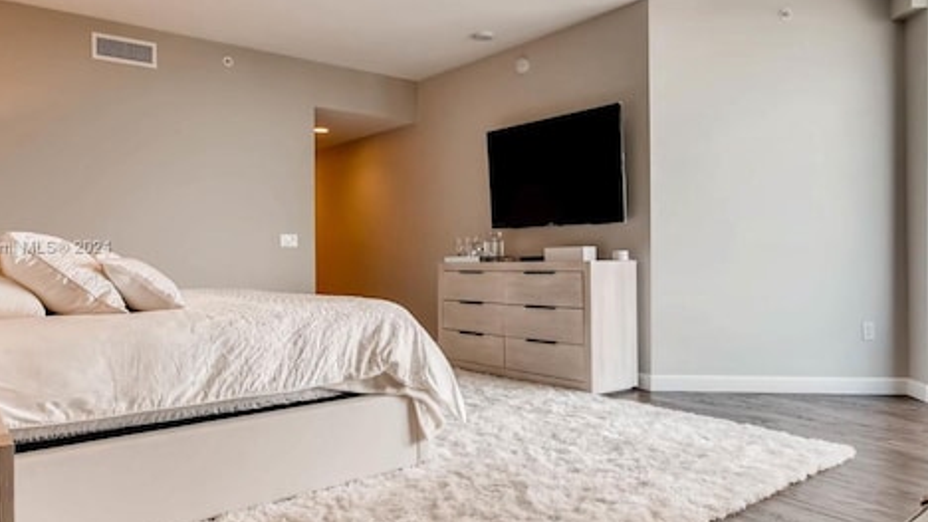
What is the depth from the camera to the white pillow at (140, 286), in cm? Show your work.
Edges: (97, 256), (184, 305)
True size parallel to the image plane ~ 37.1 cm
Size in the image = sqrt((184 - 97)**2 + (305 - 256)**2) = 100 px
Focal length ~ 660 px
Distance from the camera = focal length * true size / size in the image = 660 * 37.1 / 100 = 244.9 cm
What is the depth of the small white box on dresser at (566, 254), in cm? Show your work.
Edges: (542, 253), (597, 253)
True size parallel to the image plane ~ 37.5 cm
Size in the image = 597 - 542 = 55 px
Distance from the camera = focal length * true size / size in the image = 660 * 37.5 / 55 = 450.0 cm
